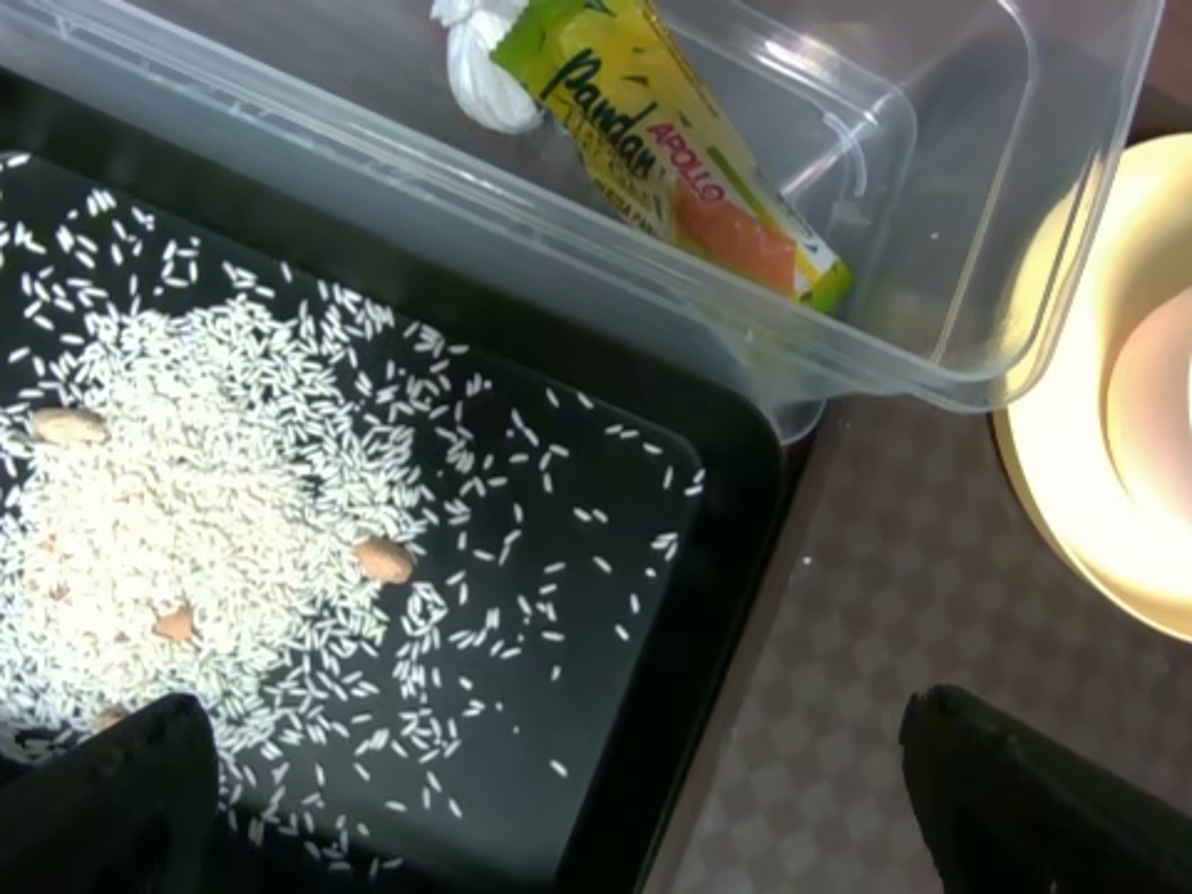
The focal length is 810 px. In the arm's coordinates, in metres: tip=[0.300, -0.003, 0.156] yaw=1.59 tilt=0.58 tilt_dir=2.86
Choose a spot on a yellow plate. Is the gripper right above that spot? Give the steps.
Yellow plate: at (1059, 401)
Where the gripper would land: (453, 599)
Offset right in the picture ≈ 0.216 m
Offset up in the picture ≈ 0.070 m
Picture right, in the arm's axes = (cos(yaw), sin(yaw)) = (cos(1.59), sin(1.59)) = (-0.019, 1.000)
Picture up, in the arm's axes = (-sin(yaw), cos(yaw)) = (-1.000, -0.019)
Move = offset right × picture right + offset up × picture up = 0.216 × (-0.019, 1.000) + 0.070 × (-1.000, -0.019) = (-0.074, 0.215) m
Goal = tip + move = (0.300, -0.003) + (-0.074, 0.215) = (0.226, 0.212) m
Length of the move = √((-0.074)² + 0.215²) = 0.227 m
Lined up (within 0.02 m)? 0.227 ≥ 0.02, so no
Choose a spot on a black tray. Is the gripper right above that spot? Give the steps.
Black tray: at (736, 584)
Where the gripper would land: (453, 599)
Offset right in the picture ≈ 0.086 m
Offset up in the picture ≈ 0.005 m
Picture right, in the arm's axes = (cos(yaw), sin(yaw)) = (cos(1.59), sin(1.59)) = (-0.019, 1.000)
Picture up, in the arm's axes = (-sin(yaw), cos(yaw)) = (-1.000, -0.019)
Move = offset right × picture right + offset up × picture up = 0.086 × (-0.019, 1.000) + 0.005 × (-1.000, -0.019) = (-0.007, 0.086) m
Goal = tip + move = (0.300, -0.003) + (-0.007, 0.086) = (0.293, 0.083) m
Length of the move = √((-0.007)² + 0.086²) = 0.086 m
Lined up (within 0.02 m)? 0.086 ≥ 0.02, so no
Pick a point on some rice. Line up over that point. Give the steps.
Rice: at (165, 497)
Where the gripper would land: (453, 599)
Offset right in the picture ≈ -0.088 m
Offset up in the picture ≈ 0.032 m
Picture right, in the arm's axes = (cos(yaw), sin(yaw)) = (cos(1.59), sin(1.59)) = (-0.019, 1.000)
Picture up, in the arm's axes = (-sin(yaw), cos(yaw)) = (-1.000, -0.019)
Move = offset right × picture right + offset up × picture up = -0.088 × (-0.019, 1.000) + 0.032 × (-1.000, -0.019) = (-0.030, -0.089) m
Goal = tip + move = (0.300, -0.003) + (-0.030, -0.089) = (0.270, -0.092) m
Length of the move = √((-0.030)² + (-0.089)²) = 0.094 m
Lined up before the move (within 0.02 m)? 0.094 ≥ 0.02, so no
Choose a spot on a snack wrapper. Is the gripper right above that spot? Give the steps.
Snack wrapper: at (686, 150)
Where the gripper would land: (453, 599)
Offset right in the picture ≈ 0.067 m
Offset up in the picture ≈ 0.139 m
Picture right, in the arm's axes = (cos(yaw), sin(yaw)) = (cos(1.59), sin(1.59)) = (-0.019, 1.000)
Picture up, in the arm's axes = (-sin(yaw), cos(yaw)) = (-1.000, -0.019)
Move = offset right × picture right + offset up × picture up = 0.067 × (-0.019, 1.000) + 0.139 × (-1.000, -0.019) = (-0.140, 0.064) m
Goal = tip + move = (0.300, -0.003) + (-0.140, 0.064) = (0.160, 0.061) m
Length of the move = √((-0.140)² + 0.064²) = 0.154 m
Lined up (within 0.02 m)? 0.154 ≥ 0.02, so no
